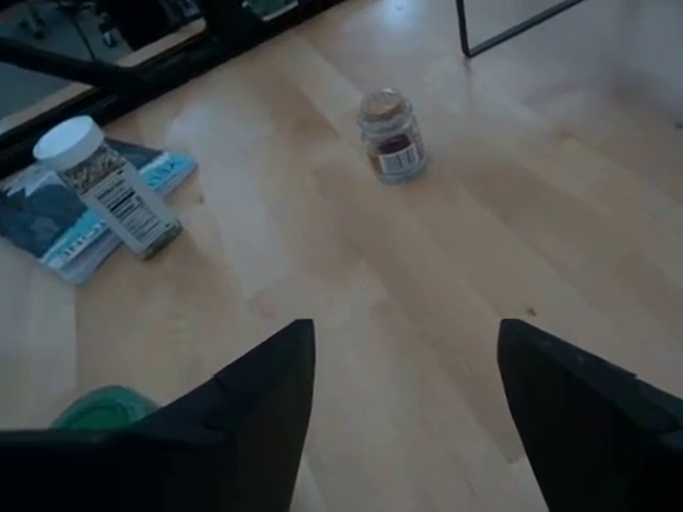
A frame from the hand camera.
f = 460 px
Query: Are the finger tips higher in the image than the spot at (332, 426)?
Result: yes
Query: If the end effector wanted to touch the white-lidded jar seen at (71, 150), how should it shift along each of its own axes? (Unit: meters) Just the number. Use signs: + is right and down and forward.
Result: -0.205, -0.016, +0.213
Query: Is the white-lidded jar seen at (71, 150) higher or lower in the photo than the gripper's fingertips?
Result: higher
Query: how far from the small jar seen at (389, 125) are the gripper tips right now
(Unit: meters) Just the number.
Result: 0.234
